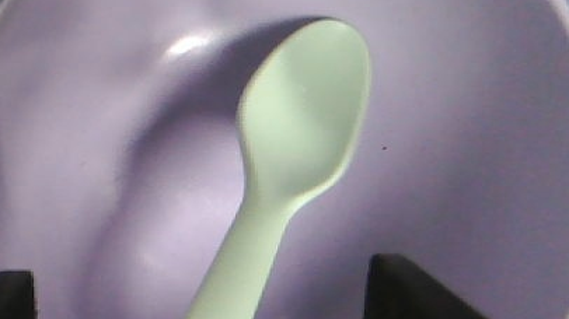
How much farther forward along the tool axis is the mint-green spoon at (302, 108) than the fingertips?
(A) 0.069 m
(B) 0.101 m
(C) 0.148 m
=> A
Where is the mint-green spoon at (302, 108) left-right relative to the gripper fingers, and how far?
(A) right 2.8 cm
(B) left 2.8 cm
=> A
